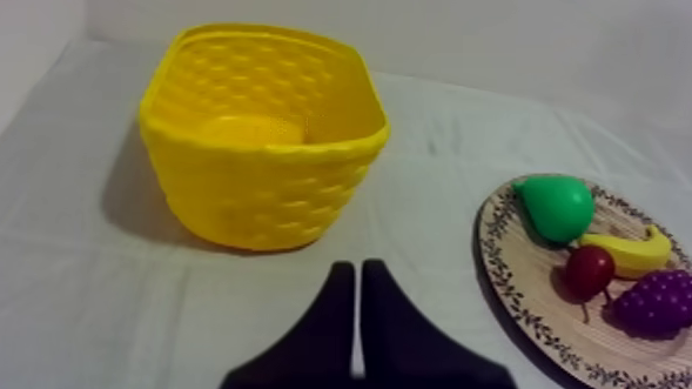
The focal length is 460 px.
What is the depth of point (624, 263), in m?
0.406
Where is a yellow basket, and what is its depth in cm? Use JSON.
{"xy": [266, 129], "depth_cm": 50.6}
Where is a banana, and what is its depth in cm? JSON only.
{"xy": [640, 256], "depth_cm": 40.4}
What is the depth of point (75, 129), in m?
0.444
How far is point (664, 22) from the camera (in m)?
0.646
